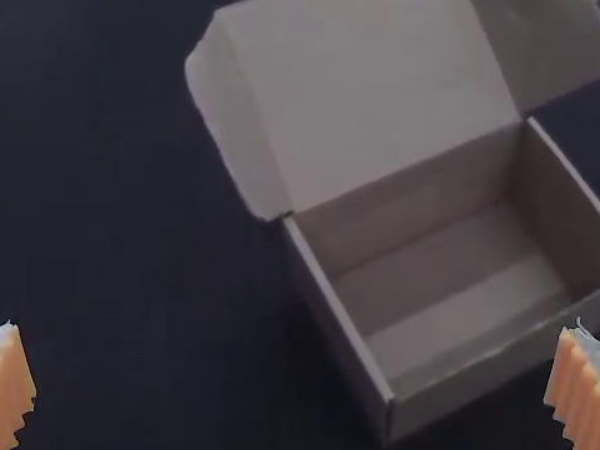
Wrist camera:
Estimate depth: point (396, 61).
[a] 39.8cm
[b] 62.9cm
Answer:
[a] 39.8cm
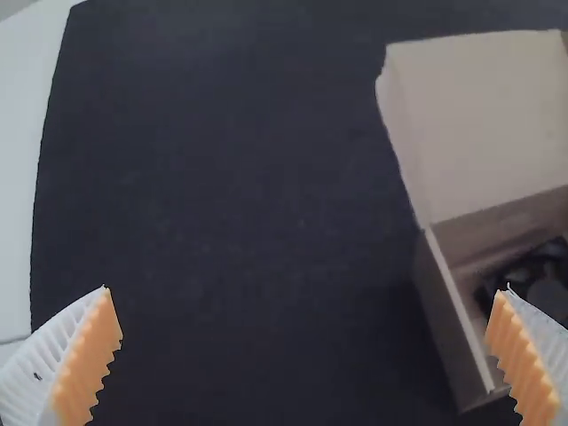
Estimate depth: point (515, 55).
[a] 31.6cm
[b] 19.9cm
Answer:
[a] 31.6cm
